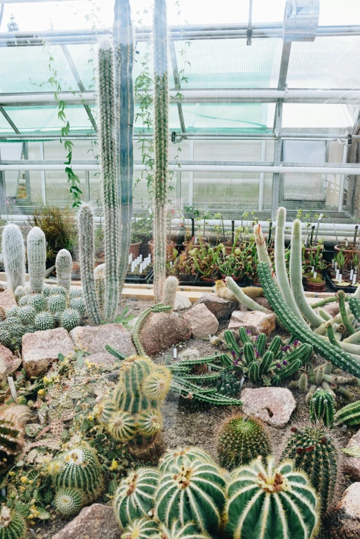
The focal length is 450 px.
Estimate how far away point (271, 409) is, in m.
2.215
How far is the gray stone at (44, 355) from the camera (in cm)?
262.3
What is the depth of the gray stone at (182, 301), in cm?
341.6
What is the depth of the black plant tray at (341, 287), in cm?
379.6
